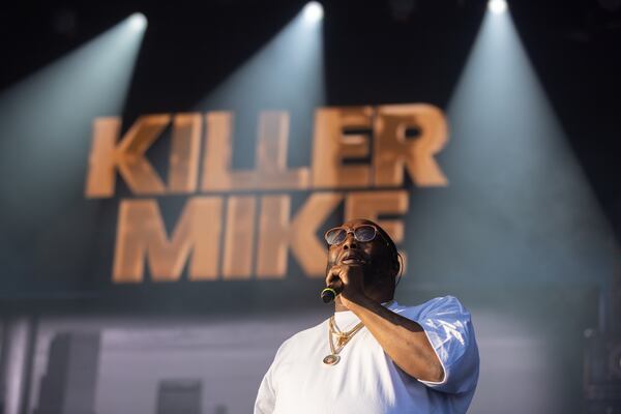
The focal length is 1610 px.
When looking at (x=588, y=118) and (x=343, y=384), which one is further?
(x=588, y=118)

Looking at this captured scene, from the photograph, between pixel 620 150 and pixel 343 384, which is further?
pixel 620 150

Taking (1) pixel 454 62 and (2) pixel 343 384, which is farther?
(1) pixel 454 62

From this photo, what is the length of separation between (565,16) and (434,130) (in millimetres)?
994

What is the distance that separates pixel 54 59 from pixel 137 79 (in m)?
0.77

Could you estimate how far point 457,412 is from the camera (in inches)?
130

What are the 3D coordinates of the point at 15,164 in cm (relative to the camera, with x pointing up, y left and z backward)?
(26, 180, -979)

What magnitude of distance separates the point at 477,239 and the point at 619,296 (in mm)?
837

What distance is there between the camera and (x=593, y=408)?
26.0ft

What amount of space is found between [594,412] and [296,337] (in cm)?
449

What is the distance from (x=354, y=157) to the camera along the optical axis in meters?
9.02

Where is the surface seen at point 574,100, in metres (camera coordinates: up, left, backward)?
(0.58, -1.44, -8.76)

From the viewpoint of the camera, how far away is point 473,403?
7.91m

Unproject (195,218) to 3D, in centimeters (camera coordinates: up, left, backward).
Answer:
(-7, 66, -918)

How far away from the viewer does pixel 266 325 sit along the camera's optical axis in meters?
8.53

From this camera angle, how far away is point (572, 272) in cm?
823

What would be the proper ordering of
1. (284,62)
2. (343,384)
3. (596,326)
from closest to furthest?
(343,384) < (596,326) < (284,62)

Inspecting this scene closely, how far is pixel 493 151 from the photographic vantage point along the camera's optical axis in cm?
872

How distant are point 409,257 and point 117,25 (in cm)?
278

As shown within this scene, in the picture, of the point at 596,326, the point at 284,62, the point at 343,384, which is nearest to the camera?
the point at 343,384

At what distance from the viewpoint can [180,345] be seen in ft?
28.3

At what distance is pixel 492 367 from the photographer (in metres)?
8.01

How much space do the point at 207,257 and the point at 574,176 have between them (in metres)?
2.08
